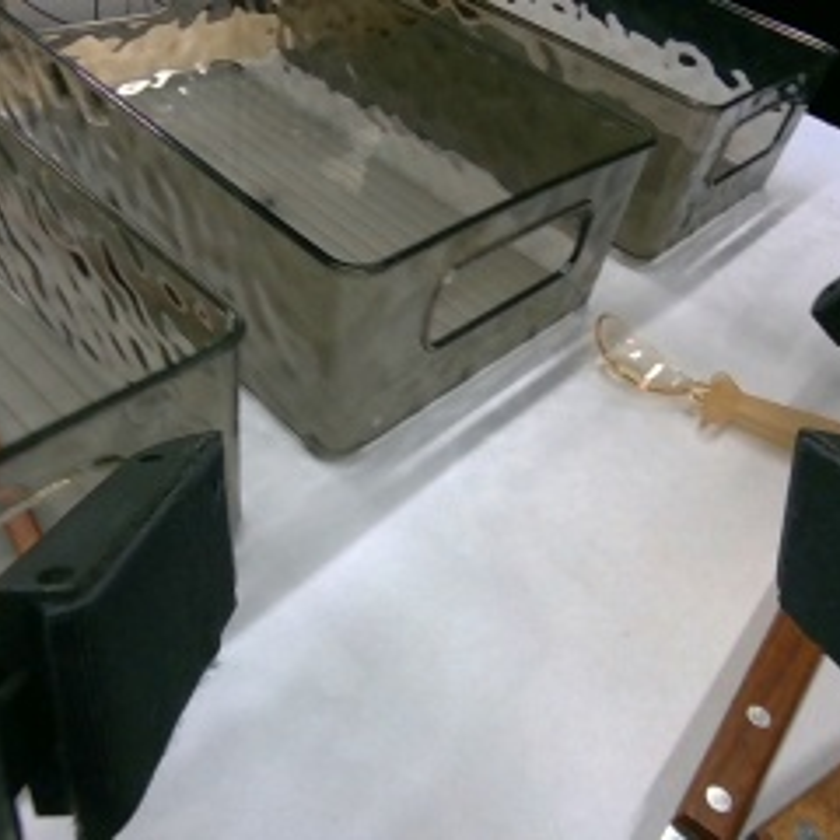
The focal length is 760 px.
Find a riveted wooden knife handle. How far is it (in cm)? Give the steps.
Location: (719, 799)
Endpoints: (723, 719), (777, 744)
Size in pixels = √((777 - 723)² + (744 - 719)²) = 60 px
Real size ≈ 1.4 cm
Depth = focal length × real size / size in pixels = 760 × 1.4 / 60 = 17.7 cm
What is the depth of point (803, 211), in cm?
42.6
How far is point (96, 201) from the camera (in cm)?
18.9
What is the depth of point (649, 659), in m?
0.215
